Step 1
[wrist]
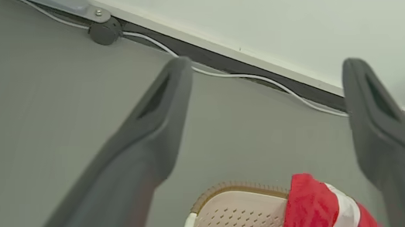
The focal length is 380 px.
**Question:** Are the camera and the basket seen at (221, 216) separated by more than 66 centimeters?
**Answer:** nope

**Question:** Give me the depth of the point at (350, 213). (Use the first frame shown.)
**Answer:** ~47.6 centimeters

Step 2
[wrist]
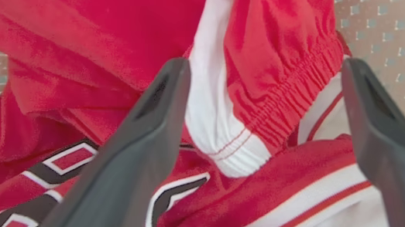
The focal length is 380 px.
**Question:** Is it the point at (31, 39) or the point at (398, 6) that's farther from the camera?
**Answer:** the point at (398, 6)

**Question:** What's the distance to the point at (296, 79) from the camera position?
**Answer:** ~14.5 centimeters

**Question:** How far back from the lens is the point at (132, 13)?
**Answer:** ~15.7 centimeters

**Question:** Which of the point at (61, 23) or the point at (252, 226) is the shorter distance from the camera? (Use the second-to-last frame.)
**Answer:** the point at (252, 226)

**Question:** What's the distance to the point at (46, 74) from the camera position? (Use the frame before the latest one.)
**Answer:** ~64.7 centimeters

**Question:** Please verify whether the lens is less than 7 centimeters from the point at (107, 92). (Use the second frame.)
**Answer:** nope

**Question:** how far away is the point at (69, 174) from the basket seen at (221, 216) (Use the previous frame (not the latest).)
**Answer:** ~21.7 centimeters

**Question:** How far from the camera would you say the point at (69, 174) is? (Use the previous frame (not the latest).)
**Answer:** ~55.9 centimeters

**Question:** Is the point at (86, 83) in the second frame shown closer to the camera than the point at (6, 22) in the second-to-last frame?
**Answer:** yep

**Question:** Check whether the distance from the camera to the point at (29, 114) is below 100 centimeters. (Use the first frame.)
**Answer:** yep

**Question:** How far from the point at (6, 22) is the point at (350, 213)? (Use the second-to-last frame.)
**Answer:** ~63.0 centimeters

